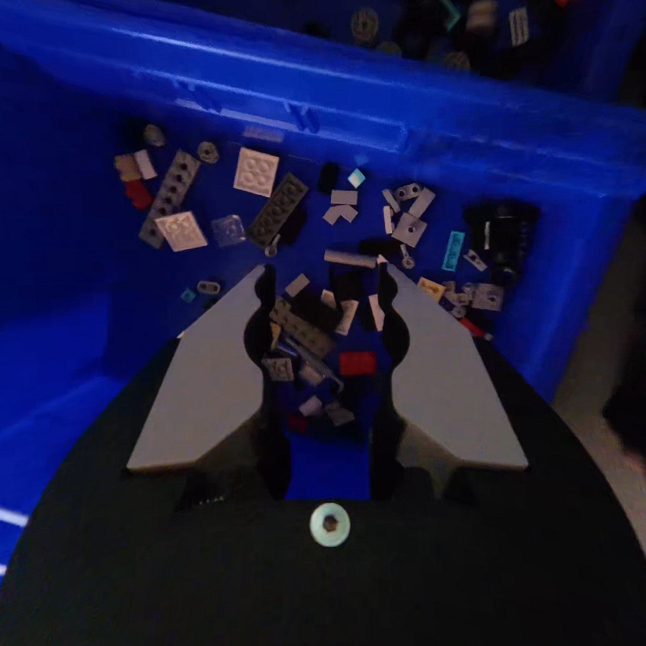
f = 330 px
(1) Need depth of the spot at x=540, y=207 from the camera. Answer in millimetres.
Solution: 178 millimetres.
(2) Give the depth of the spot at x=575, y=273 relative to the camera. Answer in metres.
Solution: 0.149 metres.
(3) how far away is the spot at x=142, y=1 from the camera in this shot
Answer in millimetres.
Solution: 99 millimetres.
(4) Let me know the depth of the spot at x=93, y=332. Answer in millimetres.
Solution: 231 millimetres.
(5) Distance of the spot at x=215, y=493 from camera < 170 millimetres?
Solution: Yes.
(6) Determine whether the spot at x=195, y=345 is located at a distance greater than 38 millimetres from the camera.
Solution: Yes.
